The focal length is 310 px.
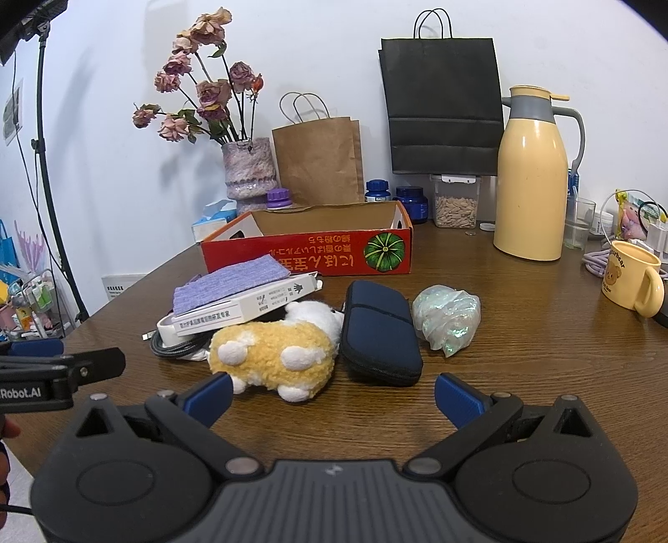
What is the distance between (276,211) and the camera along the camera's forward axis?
647 millimetres

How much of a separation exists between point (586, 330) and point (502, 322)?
0.372ft

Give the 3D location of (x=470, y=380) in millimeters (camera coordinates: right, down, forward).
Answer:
(117, 68, 245)

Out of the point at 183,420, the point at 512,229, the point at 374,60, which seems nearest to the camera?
the point at 183,420

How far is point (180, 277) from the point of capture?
541 mm

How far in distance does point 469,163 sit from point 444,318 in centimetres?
47.8

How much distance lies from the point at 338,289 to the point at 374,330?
17.1 cm

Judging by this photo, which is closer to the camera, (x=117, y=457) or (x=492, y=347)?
(x=117, y=457)

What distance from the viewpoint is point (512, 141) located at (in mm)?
413

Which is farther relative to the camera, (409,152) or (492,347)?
(409,152)

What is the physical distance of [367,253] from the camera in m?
0.44

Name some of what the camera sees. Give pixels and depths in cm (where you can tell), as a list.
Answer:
- navy pouch (378, 330): 26.2 cm
- crumpled plastic bag (447, 320): 25.3 cm
- red cardboard tray (309, 251): 44.4 cm
- yellow thermos (532, 176): 40.4 cm
- cup (629, 279)

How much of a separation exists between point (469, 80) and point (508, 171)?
242mm

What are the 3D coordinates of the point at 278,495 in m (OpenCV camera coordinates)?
(-0.010, 0.034, 0.046)

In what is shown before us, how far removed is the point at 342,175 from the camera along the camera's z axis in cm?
68.2

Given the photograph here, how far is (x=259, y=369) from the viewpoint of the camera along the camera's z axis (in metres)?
0.23

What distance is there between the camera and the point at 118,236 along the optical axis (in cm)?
100.2

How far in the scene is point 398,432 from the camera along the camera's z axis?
0.680 feet
